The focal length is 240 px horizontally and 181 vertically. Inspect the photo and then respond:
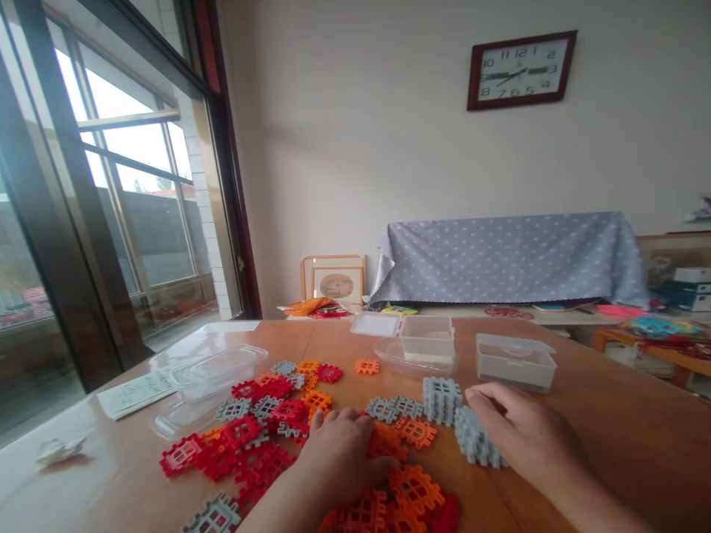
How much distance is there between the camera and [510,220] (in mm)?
1536

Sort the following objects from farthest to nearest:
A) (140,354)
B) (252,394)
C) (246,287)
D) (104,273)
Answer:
(246,287) → (140,354) → (104,273) → (252,394)

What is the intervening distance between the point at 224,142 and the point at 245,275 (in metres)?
1.069

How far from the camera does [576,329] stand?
1.876 metres

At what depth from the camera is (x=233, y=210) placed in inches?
56.80

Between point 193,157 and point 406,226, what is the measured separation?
1.416m

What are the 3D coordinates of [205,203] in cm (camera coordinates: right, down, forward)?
(-98.3, -55.2, 145.8)

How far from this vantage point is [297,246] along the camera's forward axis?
1880 mm

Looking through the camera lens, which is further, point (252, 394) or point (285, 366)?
point (285, 366)

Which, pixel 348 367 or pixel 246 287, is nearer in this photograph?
pixel 348 367

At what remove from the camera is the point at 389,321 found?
57.9cm

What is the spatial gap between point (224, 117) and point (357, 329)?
5.457 feet

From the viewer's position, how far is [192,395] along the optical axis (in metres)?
0.429

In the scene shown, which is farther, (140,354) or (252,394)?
(140,354)

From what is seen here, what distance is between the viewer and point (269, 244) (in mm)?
1867

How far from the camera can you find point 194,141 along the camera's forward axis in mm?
1354

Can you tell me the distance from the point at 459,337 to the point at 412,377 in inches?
10.41

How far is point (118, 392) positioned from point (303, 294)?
141.2 cm

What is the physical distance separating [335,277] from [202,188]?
46.98 inches

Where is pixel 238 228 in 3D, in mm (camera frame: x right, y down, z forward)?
(-766, -329, 1468)

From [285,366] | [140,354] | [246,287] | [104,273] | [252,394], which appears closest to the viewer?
[252,394]

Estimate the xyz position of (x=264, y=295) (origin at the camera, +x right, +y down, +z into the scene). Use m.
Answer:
(-0.769, 0.325, 1.904)

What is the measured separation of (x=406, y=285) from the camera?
5.273ft
